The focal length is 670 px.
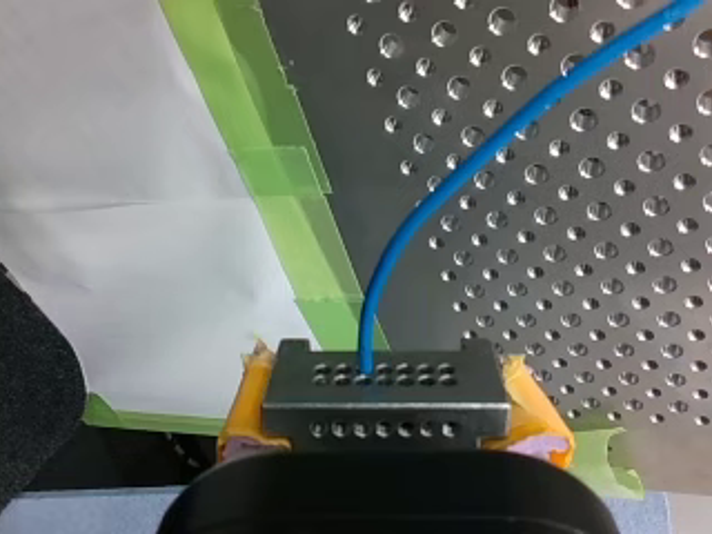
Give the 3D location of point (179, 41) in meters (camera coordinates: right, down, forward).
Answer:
(-0.070, -0.089, 0.270)

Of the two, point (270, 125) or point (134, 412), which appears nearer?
point (270, 125)

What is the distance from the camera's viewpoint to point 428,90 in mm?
247

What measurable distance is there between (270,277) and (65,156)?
124 mm

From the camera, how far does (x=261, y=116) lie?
11.07 inches

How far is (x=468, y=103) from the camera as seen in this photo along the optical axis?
24.5 centimetres

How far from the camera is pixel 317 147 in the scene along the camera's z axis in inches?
11.14

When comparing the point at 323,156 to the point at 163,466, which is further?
the point at 163,466

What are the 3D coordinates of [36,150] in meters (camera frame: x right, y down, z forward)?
(-0.171, -0.062, 0.366)

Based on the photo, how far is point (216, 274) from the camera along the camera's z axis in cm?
37.1

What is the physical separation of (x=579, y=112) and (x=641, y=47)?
3.0 centimetres

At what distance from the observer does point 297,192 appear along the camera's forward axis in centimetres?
30.4

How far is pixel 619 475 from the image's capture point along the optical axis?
1.173 feet

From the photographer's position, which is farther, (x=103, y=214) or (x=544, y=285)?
(x=103, y=214)

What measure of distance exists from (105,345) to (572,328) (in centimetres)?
34.0

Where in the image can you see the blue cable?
(488, 143)

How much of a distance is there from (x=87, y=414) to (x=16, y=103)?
0.307 metres

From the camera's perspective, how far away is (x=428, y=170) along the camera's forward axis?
271 millimetres
